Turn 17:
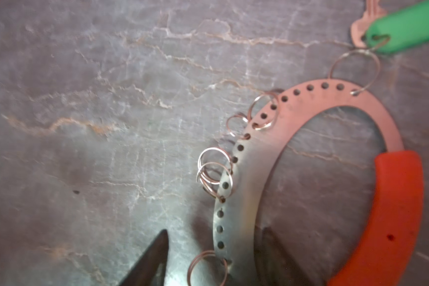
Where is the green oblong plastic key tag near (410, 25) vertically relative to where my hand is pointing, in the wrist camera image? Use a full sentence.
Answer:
The gripper's vertical error to the green oblong plastic key tag near (410, 25), expressed in its own frame, is 10.2 cm up.
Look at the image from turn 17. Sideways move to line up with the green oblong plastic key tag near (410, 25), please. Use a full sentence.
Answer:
The lateral offset of the green oblong plastic key tag near (410, 25) from the gripper fingertips is 11.7 cm right.
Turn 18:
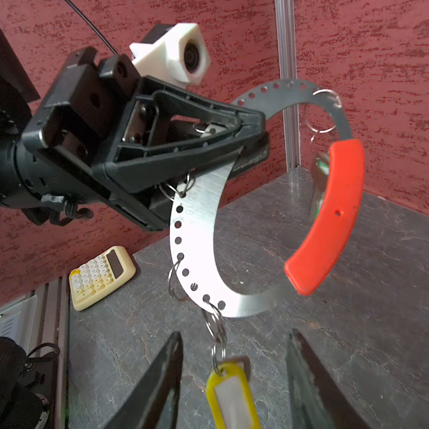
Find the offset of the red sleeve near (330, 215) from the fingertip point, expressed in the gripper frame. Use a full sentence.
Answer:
The fingertips will meet the red sleeve near (330, 215) after a gripper-frame move of 4.7 cm right, 3.5 cm up and 3.5 cm forward.
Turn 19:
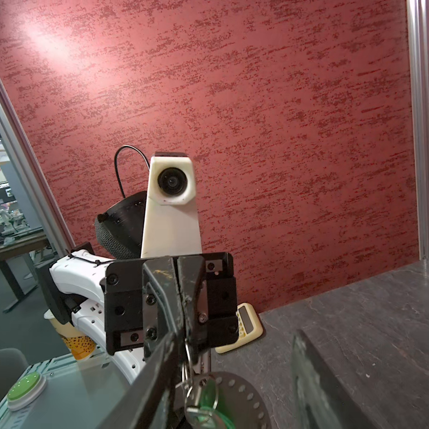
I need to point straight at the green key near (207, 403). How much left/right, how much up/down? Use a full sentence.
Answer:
Centering the claw on the green key near (207, 403) means moving it 1.0 cm left and 4.2 cm down.
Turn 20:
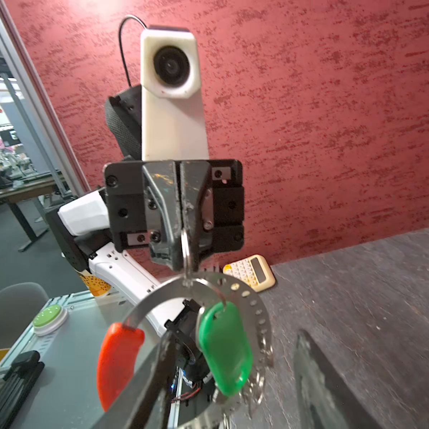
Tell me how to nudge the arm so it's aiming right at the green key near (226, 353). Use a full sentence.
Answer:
Relative to where the gripper currently aims, the green key near (226, 353) lies 0.1 cm left and 0.7 cm down.
